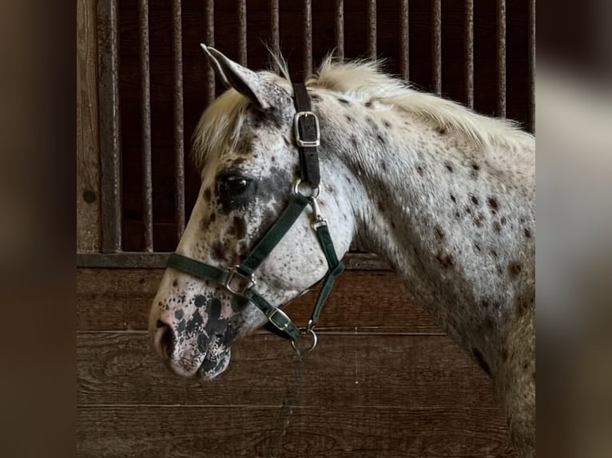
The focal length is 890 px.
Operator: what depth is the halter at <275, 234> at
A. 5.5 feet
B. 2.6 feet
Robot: A.
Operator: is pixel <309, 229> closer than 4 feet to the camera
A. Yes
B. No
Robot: B.
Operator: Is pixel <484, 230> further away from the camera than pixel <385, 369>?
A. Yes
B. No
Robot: B.
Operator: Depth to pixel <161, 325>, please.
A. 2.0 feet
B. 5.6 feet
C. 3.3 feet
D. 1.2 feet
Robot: B.
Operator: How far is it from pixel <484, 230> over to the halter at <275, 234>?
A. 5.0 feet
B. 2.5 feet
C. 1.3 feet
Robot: C.
